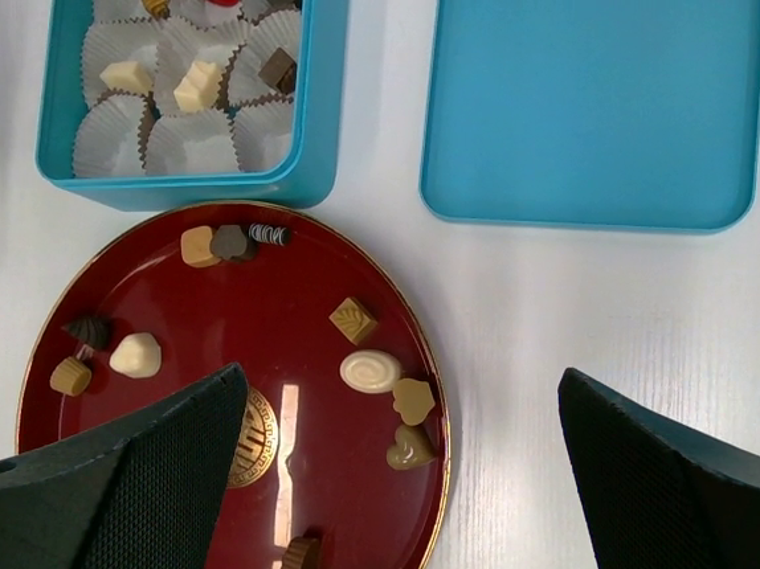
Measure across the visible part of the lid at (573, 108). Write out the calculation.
Real size ~ 19.0 cm
Opposite edges: (430, 102), (758, 117)
Size in pixels = sqrt((758 - 430)**2 + (117 - 102)**2) = 328 px
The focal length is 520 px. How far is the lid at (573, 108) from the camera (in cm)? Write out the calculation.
Depth = focal length * real size / size in pixels = 520 * 19.0 / 328 = 30.1 cm
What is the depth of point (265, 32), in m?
0.337
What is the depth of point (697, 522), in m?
0.078
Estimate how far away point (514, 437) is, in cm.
30.4
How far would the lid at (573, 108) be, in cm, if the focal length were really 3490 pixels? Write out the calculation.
Depth = focal length * real size / size in pixels = 3490 * 19.0 / 328 = 202.2 cm
